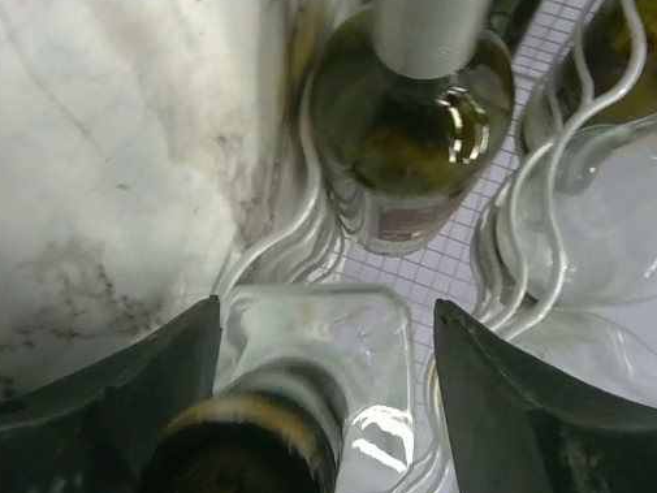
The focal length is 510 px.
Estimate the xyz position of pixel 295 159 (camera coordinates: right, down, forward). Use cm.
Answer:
(-1.5, -4.0, 23.6)

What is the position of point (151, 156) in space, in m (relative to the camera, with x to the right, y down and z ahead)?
(-0.040, -0.020, 0.117)

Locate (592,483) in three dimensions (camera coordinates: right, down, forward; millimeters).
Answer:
(28, 25, 53)

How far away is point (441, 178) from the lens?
0.591 feet

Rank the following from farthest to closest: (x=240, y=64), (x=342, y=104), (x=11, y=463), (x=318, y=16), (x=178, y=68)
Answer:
(x=318, y=16), (x=342, y=104), (x=240, y=64), (x=178, y=68), (x=11, y=463)

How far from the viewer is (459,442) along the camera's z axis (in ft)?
0.374

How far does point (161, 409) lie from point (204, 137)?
0.241ft

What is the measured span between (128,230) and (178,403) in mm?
41

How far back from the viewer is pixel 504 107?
0.172m

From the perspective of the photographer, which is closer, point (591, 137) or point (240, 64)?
point (240, 64)

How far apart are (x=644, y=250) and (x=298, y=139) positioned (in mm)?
143

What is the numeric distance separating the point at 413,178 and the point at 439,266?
44.7cm

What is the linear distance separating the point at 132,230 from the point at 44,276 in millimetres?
27

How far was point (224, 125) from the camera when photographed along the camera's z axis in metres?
0.148

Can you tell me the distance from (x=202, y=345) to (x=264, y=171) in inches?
3.57

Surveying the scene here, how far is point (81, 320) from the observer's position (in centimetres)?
11.4

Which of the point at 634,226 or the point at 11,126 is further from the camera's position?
the point at 634,226

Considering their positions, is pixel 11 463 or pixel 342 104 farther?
pixel 342 104

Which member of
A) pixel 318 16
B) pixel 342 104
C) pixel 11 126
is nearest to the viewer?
pixel 11 126

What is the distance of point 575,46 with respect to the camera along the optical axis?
22.9cm

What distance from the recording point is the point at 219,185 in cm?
16.1

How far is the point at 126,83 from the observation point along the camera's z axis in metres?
0.099

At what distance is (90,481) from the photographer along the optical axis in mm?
72
